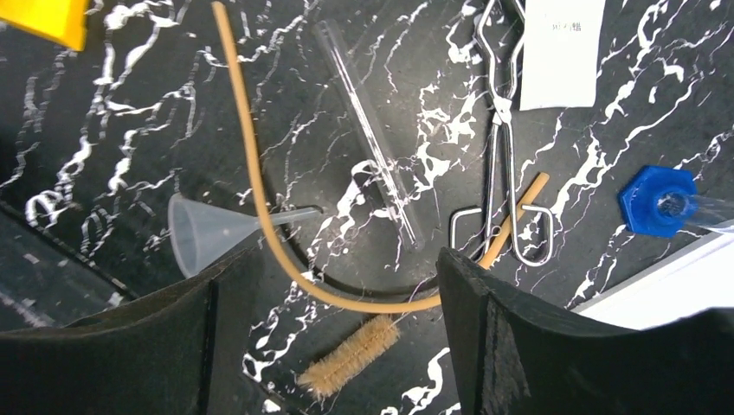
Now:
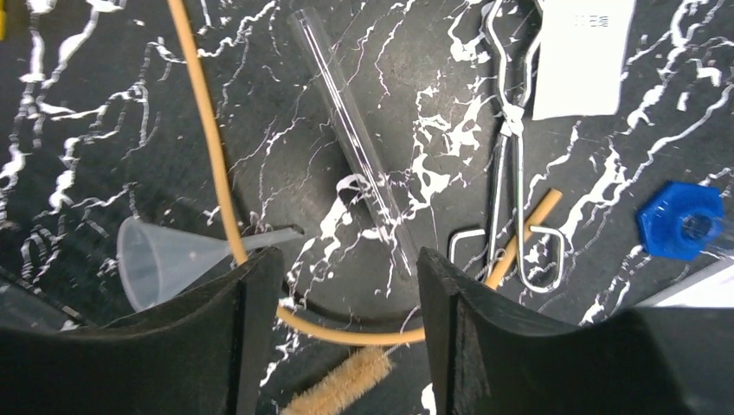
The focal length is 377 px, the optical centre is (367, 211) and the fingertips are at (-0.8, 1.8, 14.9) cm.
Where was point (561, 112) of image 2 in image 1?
[545, 103]
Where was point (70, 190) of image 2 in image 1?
[126, 175]
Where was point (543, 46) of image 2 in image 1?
[526, 47]
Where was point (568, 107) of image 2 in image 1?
[551, 98]
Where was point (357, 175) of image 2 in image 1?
[369, 161]
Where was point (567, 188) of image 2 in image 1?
[554, 171]
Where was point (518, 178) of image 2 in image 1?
[510, 162]
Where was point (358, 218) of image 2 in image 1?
[370, 199]
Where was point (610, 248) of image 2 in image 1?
[596, 227]
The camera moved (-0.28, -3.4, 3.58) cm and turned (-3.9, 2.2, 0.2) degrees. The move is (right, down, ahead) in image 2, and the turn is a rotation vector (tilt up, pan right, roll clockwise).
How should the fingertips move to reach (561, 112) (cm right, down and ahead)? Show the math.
In image 1: (545, 103)
Lens distortion: small
Corrected for the turn = (545, 103) rotated by (3.9, -2.2, -0.2) degrees = (531, 76)
Disparity in y = 76 - 112 = -36 px
Pixels from centre = 76 - 211 = -135 px
Depth = (focal length × move down - pixels from centre × move ahead) / disparity = (377 × (-3.4) - (-135) × 3.58) / (-36) = (-1281.8 - (-483.3)) / (-36) = -798.5 / (-36) = 22.2 cm
Right of the camera = (x - centre x) × depth / focal length = (561 - 367) × 22.2 / 377 = 11.4 cm
Down from the camera = (y - centre y) × depth / focal length = (112 - 211) × 22.2 / 377 = -5.8 cm
From the fingertips = (right, down, depth) - fingertips = (11.4, -5.8, 22.2) - (-0.8, 1.8, 14.9) = (12.2, -7.6, 7.3) cm
Between the fingers? no
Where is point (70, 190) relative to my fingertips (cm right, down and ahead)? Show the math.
In image 1: (126, 175)
Lens distortion: small
Corrected for the turn = (126, 175) rotated by (3.9, -2.2, -0.2) degrees = (103, 149)
Disparity in y = 149 - 190 = -41 px
Pixels from centre = 149 - 211 = -62 px
Depth = (focal length × move down - pixels from centre × move ahead) / disparity = (377 × (-3.4) - (-62) × 3.58) / (-41) = (-1281.8 - (-221.96)) / (-41) = -1059.84 / (-41) = 25.8 cm
Right of the camera ≈ -20.6 cm
Down from the camera ≈ -1.4 cm
From the fingertips = (right, down, depth) - fingertips = (-20.6, -1.4, 25.8) - (-0.8, 1.8, 14.9) = (-19.8, -3.2, 10.9) cm
Between the fingers? no
